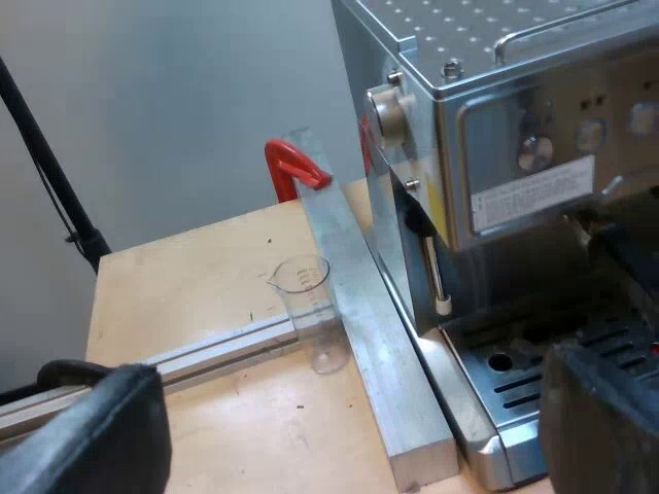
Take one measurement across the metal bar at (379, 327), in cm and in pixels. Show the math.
Real size ~ 4.9 cm
Edge pixels: (348, 338), (400, 320)
Size in pixels = sqrt((400 - 348)**2 + (338 - 320)**2) = 55 px
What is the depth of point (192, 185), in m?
1.36
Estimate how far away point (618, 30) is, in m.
0.30
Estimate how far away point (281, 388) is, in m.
0.60
